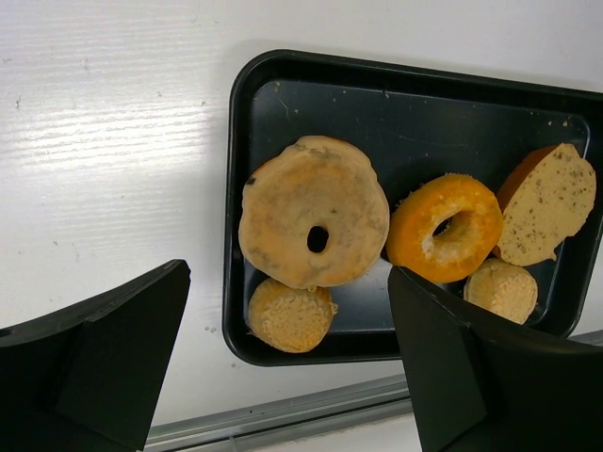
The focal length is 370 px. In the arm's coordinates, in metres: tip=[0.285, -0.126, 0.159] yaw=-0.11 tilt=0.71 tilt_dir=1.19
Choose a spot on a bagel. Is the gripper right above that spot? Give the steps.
Bagel: pixel (315, 225)
Spot straight below the gripper: (258, 223)
Offset right in the image ~ 0.040 m
Offset up in the image ~ -0.004 m
Image right, in the arm's axes = (cos(yaw), sin(yaw)) = (cos(-0.11), sin(-0.11)) = (0.994, -0.110)
Image up, in the arm's axes = (-sin(yaw), cos(yaw)) = (0.110, 0.994)
Move = offset right * image right + offset up * image up = 0.040 * (0.994, -0.110) + (-0.004) * (0.110, 0.994) = (0.039, -0.008) m
New position = tip + move = (0.285, -0.126) + (0.039, -0.008) = (0.324, -0.134) m
Length of the move = sqrt(0.039**2 + (-0.008)**2) = 0.040 m
Lined up (within 0.02 m)? 0.040 >= 0.02, so no
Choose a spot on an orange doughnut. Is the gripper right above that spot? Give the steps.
Orange doughnut: pixel (447, 256)
Spot straight below the gripper: (258, 223)
Offset right in the image ~ 0.151 m
Offset up in the image ~ -0.034 m
Image right, in the arm's axes = (cos(yaw), sin(yaw)) = (cos(-0.11), sin(-0.11)) = (0.994, -0.110)
Image up, in the arm's axes = (-sin(yaw), cos(yaw)) = (0.110, 0.994)
Move = offset right * image right + offset up * image up = 0.151 * (0.994, -0.110) + (-0.034) * (0.110, 0.994) = (0.146, -0.050) m
New position = tip + move = (0.285, -0.126) + (0.146, -0.050) = (0.431, -0.176) m
Length of the move = sqrt(0.146**2 + (-0.050)**2) = 0.154 m
Lined up (within 0.02 m)? 0.154 >= 0.02, so no
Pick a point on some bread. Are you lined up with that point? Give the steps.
Bread: pixel (547, 197)
Spot straight below the gripper: (258, 223)
Offset right in the image ~ 0.250 m
Offset up in the image ~ 0.012 m
Image right, in the arm's axes = (cos(yaw), sin(yaw)) = (cos(-0.11), sin(-0.11)) = (0.994, -0.110)
Image up, in the arm's axes = (-sin(yaw), cos(yaw)) = (0.110, 0.994)
Move = offset right * image right + offset up * image up = 0.250 * (0.994, -0.110) + 0.012 * (0.110, 0.994) = (0.250, -0.016) m
New position = tip + move = (0.285, -0.126) + (0.250, -0.016) = (0.535, -0.142) m
Length of the move = sqrt(0.250**2 + (-0.016)**2) = 0.251 m
Lined up (within 0.02 m)? 0.251 >= 0.02, so no
